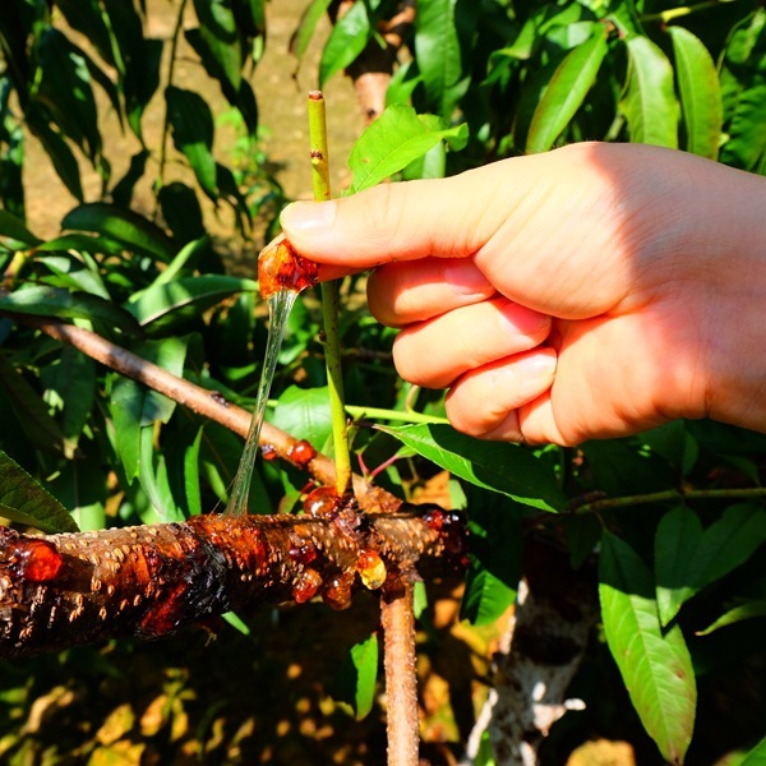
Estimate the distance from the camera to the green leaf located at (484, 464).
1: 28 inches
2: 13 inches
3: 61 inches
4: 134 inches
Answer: 2
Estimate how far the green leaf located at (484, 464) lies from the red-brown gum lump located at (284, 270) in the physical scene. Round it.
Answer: 3 inches.
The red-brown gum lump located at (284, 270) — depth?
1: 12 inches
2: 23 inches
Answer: 1
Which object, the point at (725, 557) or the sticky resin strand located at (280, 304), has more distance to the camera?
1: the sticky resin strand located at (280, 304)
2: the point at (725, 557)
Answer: 2
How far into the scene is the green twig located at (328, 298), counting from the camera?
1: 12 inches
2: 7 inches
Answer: 1
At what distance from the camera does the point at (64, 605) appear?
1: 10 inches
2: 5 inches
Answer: 1
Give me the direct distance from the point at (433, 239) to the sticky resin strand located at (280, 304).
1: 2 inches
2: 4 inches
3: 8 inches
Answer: 1
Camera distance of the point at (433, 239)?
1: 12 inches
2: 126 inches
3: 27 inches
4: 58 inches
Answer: 1
